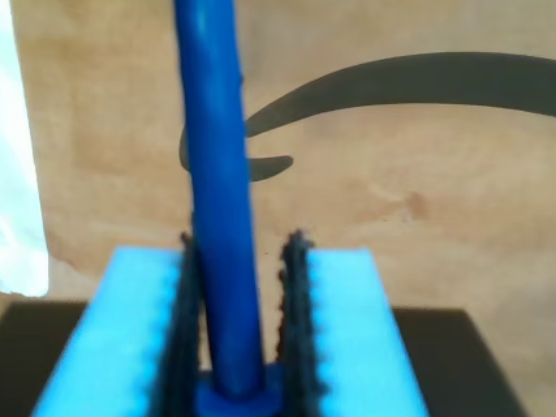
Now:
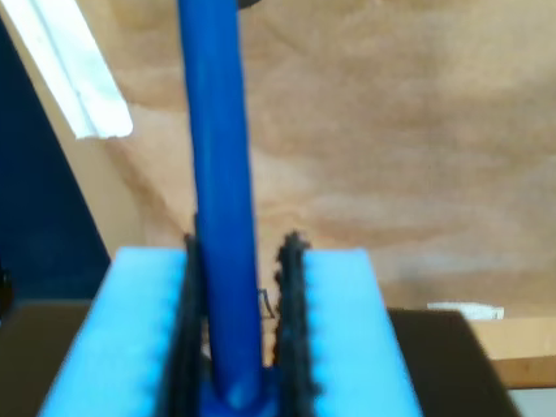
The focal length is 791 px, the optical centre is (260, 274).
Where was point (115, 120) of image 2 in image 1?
[27, 275]
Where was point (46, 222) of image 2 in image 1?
out of view
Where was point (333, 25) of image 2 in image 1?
[348, 231]
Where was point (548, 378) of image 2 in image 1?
out of view
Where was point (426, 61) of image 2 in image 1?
[444, 303]
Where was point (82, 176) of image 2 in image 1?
out of view
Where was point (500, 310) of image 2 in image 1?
out of view
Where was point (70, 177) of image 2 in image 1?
out of view
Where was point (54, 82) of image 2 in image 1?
out of view
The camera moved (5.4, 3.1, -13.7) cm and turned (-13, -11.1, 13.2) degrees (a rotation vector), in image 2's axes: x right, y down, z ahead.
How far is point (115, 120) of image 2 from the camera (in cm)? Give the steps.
Match in image 1: (27, 275)
Lens distortion: small
With the camera's turn undone = (27, 275) rotated by (13, 11.1, -13.2) degrees = (169, 132)
Shift in x = 169 - 115 = 54 px
Pixels from centre = 169 - 260 = -91 px
Depth = (focal length · move right - pixels from centre · move ahead) / shift = (791 · 5.4 - (-91) · (-13.7)) / 54 = (4271.4 - 1246.7) / 54 = 3024.7 / 54 = 56.0 cm
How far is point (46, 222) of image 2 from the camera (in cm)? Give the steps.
Match in image 1: out of view, so can't triangulate
Depth ≈ 68.4 cm
